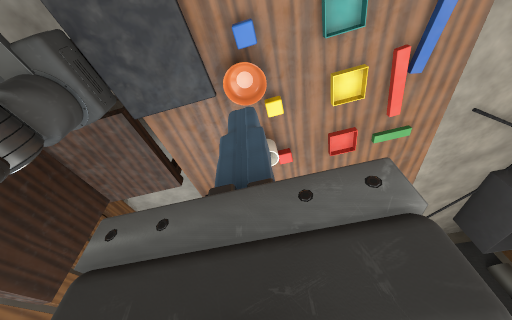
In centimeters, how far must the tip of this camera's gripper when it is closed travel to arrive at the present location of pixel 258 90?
46.7

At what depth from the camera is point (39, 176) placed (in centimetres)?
99.6

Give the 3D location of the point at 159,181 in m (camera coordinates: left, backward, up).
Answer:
(0.612, -1.257, -0.136)

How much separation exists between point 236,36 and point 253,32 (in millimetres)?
42

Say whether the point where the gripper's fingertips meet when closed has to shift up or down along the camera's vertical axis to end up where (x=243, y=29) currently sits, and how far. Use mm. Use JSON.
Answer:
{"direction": "up", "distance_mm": 278}

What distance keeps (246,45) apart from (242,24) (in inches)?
1.74

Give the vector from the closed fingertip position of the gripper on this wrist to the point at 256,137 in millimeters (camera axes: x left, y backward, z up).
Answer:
(-9, 38, -18)

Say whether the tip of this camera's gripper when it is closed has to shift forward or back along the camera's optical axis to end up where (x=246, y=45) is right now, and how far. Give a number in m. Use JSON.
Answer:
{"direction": "forward", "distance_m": 0.341}

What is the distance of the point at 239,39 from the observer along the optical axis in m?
0.482

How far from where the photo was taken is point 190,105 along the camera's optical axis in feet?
2.049

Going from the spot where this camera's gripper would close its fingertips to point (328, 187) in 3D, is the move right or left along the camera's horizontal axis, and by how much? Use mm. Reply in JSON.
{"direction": "right", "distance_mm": 32}

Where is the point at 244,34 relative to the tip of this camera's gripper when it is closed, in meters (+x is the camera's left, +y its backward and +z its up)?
(0.019, -0.325, 0.271)

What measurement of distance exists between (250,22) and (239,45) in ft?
0.180

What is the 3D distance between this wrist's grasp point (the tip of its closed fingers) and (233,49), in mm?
459

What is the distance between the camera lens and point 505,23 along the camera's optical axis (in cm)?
121.7

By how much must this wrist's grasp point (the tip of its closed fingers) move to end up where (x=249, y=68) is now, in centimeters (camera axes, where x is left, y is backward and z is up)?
(1.0, -39.7, 22.2)

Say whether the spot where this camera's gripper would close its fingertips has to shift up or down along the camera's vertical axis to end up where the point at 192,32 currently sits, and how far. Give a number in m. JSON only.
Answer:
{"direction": "up", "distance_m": 0.287}

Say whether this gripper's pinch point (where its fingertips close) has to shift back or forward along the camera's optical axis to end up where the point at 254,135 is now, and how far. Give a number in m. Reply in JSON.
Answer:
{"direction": "back", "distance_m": 0.036}

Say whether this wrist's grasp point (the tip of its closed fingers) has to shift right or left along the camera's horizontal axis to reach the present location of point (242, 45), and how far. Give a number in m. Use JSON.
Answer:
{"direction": "left", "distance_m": 0.025}

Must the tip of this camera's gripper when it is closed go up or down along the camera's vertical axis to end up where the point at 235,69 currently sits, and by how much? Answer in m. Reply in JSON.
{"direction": "up", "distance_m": 0.218}
